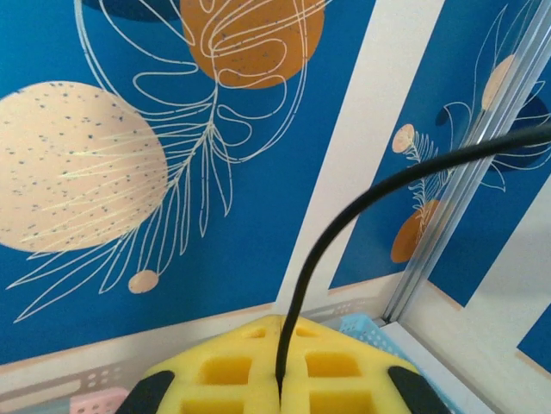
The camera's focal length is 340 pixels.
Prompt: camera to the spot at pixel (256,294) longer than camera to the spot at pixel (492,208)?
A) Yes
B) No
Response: B) No

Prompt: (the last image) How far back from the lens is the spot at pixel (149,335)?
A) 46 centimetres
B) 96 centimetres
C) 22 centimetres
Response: A) 46 centimetres

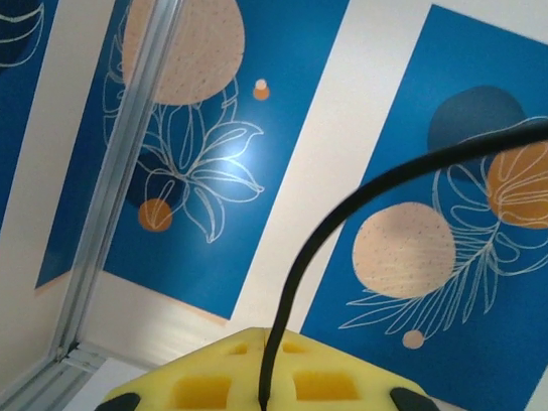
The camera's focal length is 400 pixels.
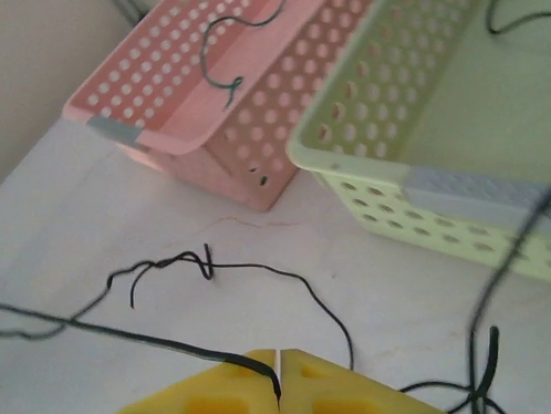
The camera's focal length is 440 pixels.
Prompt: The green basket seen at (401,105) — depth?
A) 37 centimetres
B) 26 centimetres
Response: B) 26 centimetres

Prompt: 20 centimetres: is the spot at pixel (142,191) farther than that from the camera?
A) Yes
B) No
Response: A) Yes

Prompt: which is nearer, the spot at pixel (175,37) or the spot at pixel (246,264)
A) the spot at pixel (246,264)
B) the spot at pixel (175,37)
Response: A) the spot at pixel (246,264)

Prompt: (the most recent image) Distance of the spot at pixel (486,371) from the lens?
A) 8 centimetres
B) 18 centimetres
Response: B) 18 centimetres

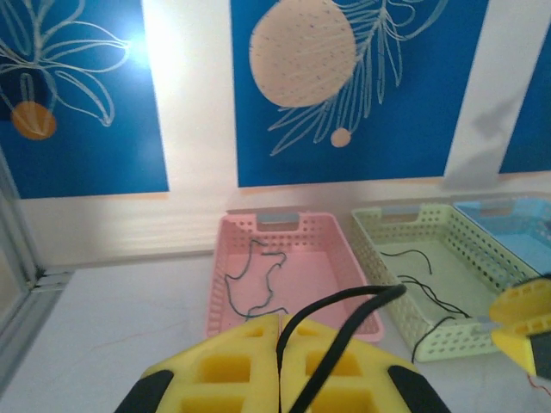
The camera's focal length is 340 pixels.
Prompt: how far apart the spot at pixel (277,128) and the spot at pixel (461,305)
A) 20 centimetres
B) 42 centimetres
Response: B) 42 centimetres

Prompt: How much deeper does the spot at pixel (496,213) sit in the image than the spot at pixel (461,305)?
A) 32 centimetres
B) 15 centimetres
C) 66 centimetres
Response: B) 15 centimetres

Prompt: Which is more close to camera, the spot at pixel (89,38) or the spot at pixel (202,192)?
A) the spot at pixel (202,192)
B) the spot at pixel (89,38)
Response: B) the spot at pixel (89,38)

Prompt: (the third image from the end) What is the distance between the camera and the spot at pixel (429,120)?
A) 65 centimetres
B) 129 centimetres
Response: A) 65 centimetres

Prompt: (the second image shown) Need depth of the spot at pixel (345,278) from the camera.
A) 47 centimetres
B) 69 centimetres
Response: B) 69 centimetres

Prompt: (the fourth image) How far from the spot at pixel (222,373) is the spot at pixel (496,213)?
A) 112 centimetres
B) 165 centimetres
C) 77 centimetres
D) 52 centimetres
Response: C) 77 centimetres

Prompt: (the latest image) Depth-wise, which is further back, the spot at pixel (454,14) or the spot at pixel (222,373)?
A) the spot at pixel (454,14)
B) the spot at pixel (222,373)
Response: A) the spot at pixel (454,14)

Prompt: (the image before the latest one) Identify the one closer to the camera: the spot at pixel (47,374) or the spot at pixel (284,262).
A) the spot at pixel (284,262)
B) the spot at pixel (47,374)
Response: A) the spot at pixel (284,262)

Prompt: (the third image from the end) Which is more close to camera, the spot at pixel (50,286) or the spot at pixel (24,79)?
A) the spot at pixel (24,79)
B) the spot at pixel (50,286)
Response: A) the spot at pixel (24,79)

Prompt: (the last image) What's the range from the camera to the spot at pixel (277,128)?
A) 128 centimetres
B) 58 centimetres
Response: B) 58 centimetres

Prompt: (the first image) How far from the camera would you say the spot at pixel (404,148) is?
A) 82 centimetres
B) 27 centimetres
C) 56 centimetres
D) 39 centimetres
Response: C) 56 centimetres

